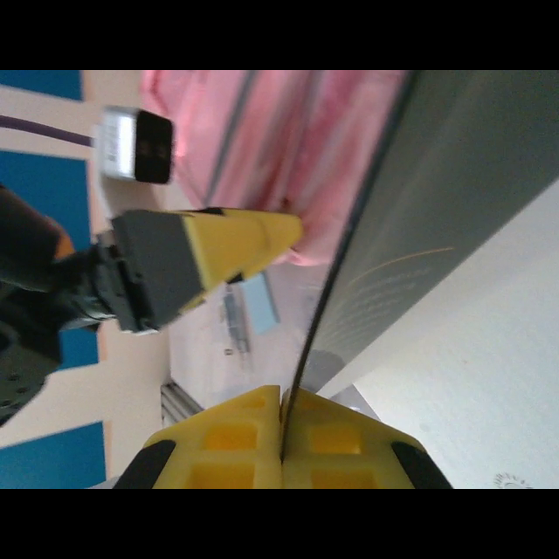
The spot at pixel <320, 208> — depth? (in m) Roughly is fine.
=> I'd estimate 0.24 m.
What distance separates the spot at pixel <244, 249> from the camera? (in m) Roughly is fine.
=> 0.17 m or so.
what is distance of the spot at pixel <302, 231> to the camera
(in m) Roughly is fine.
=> Depth: 0.25 m.
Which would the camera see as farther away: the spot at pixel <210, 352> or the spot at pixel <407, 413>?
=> The spot at pixel <210, 352>, it's more distant.
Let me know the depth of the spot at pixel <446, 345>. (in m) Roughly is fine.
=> Close to 0.22 m.
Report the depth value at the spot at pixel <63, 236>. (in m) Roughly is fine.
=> Roughly 0.24 m.
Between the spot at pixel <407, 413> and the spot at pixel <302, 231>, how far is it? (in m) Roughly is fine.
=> I get 0.15 m.
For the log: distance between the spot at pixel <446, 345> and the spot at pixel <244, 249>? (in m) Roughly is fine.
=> The distance is about 0.15 m.
